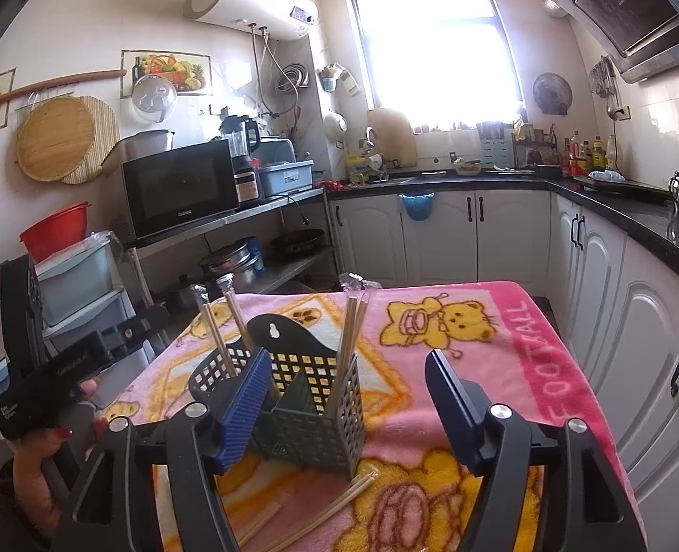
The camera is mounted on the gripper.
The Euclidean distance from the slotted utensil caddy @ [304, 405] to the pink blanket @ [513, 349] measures 32.2 centimetres.
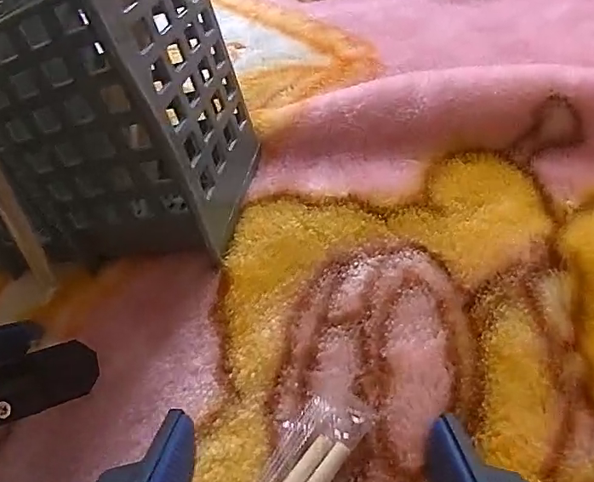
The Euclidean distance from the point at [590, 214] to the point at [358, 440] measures 10.3 centimetres.
